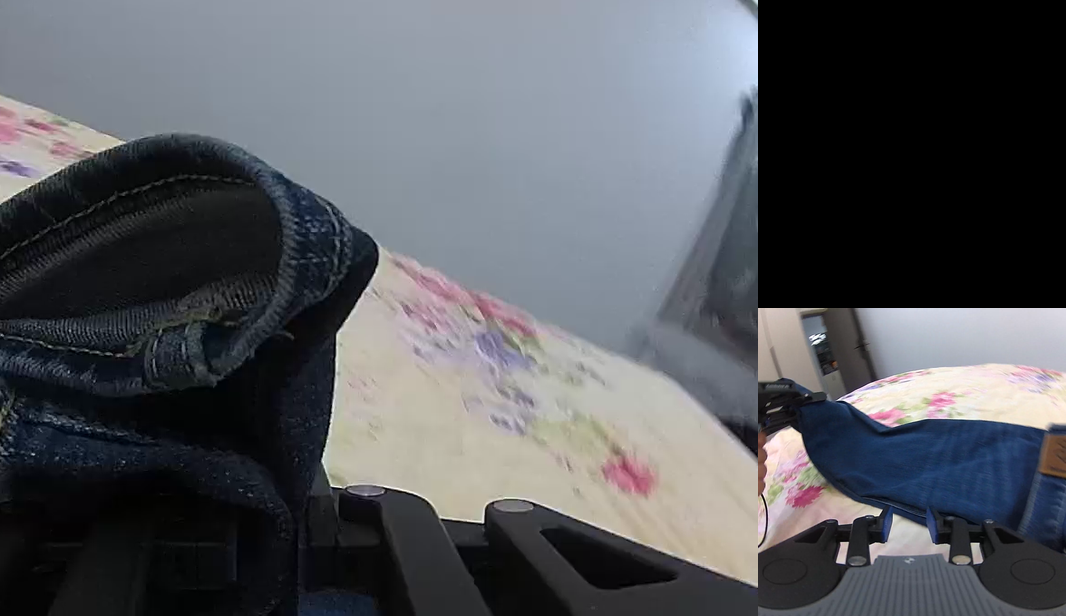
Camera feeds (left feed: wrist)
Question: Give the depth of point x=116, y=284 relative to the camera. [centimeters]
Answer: Close to 9.5 cm.

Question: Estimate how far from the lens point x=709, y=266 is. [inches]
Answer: Estimated at 103.0 in.

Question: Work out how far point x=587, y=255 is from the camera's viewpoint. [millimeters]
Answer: Looks like 2439 mm.

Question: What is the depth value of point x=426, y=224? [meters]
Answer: Around 2.232 m.

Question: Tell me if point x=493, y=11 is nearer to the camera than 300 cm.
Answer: yes

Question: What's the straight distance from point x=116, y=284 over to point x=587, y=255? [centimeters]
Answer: It's about 248.7 cm.

